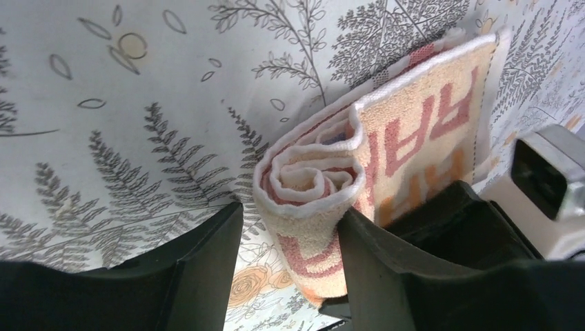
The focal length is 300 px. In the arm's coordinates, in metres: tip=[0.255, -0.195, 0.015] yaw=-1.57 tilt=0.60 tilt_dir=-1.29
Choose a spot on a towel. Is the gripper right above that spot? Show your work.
Towel: pixel (394, 141)
Where the gripper would land: (288, 207)
Gap right in the image ≈ 0.068 m
Gap up in the image ≈ 0.016 m
Image right, in the arm's axes = (cos(yaw), sin(yaw)) = (cos(-1.57), sin(-1.57)) = (0.001, -1.000)
Image up, in the arm's axes = (-sin(yaw), cos(yaw)) = (1.000, 0.001)
Move = gap right × image right + gap up × image up = 0.068 × (0.001, -1.000) + 0.016 × (1.000, 0.001) = (0.016, -0.068) m
New position = tip + move = (0.255, -0.195) + (0.016, -0.068) = (0.271, -0.263) m
Length of the move = √(0.016² + (-0.068)²) = 0.070 m
Lined up (within 0.02 m)? 0.070 ≥ 0.02, so no
